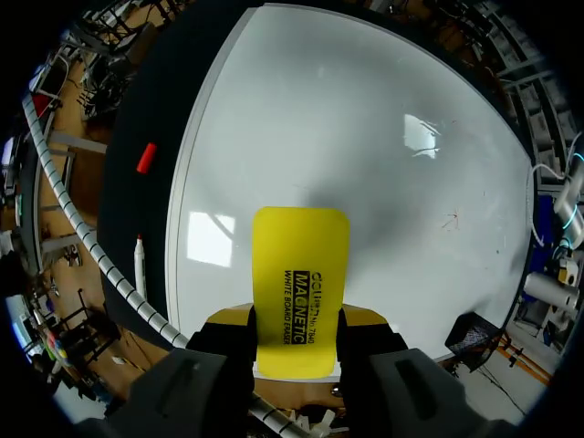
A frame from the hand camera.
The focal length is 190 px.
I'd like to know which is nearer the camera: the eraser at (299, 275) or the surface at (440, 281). the eraser at (299, 275)
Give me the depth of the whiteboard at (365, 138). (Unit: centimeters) approx. 18.9 cm
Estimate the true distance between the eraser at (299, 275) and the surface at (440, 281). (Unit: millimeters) approx. 255 mm
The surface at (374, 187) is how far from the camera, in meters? approx. 0.196 m
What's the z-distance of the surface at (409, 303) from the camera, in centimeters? approx. 21.6 cm
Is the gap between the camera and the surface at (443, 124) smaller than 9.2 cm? no
